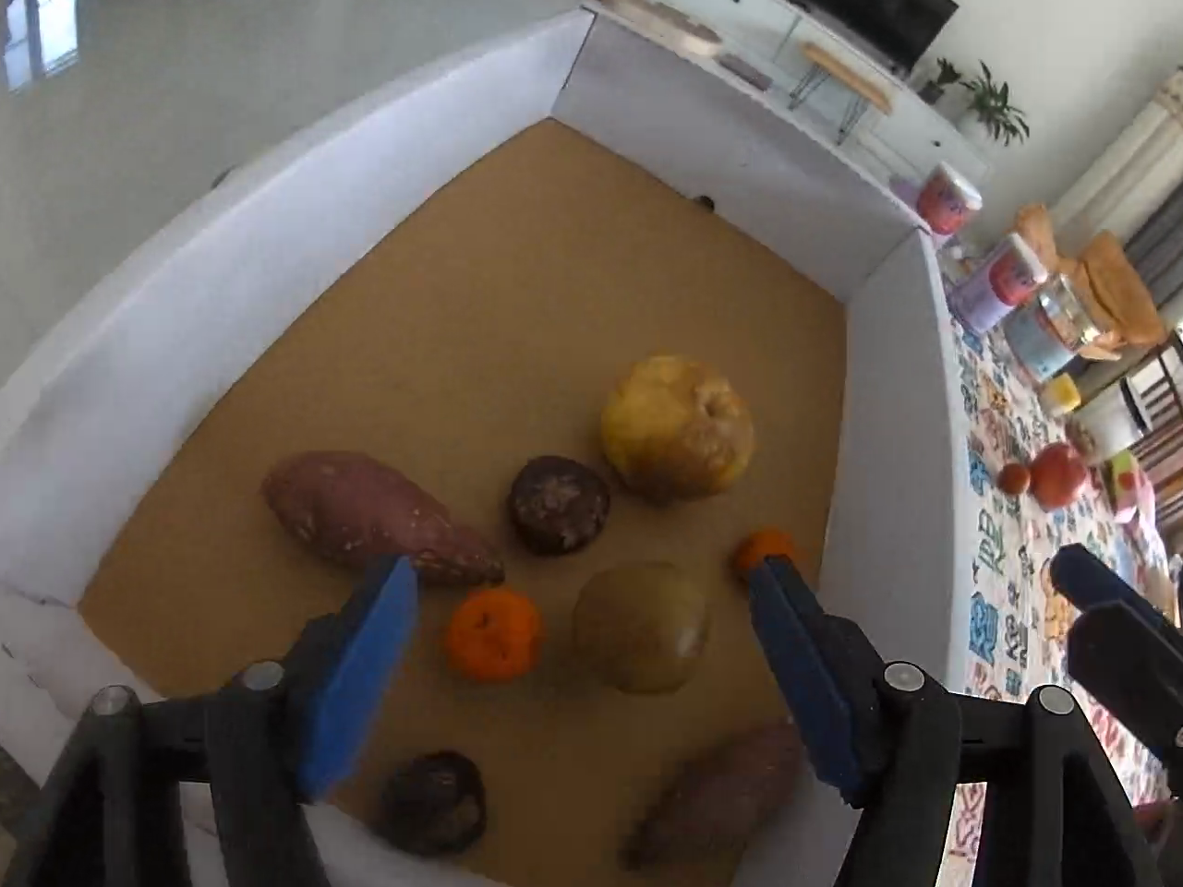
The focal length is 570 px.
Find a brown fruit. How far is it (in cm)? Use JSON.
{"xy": [676, 427], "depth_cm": 22.4}
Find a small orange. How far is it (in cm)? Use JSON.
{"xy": [491, 640], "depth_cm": 17.6}
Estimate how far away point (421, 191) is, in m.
0.285
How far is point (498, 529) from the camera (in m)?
0.224
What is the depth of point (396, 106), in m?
0.198
